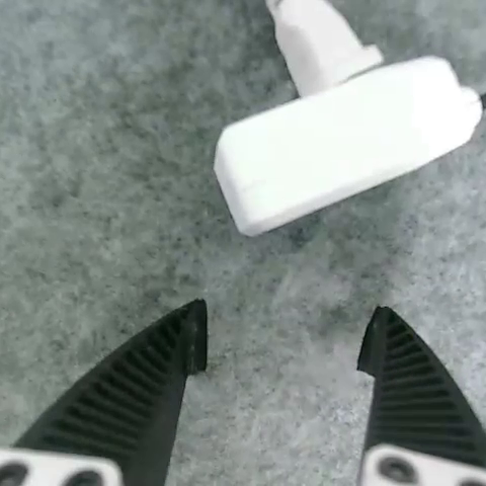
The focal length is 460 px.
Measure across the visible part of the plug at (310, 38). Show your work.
Actual size ≈ 1.7 cm
Opposite edges: (280, 52), (347, 23)
Size in pixels = sqrt((347 - 280)^2 + (52 - 23)^2) = 73 px
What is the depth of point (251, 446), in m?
0.141
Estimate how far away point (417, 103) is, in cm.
8.7
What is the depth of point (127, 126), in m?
0.117
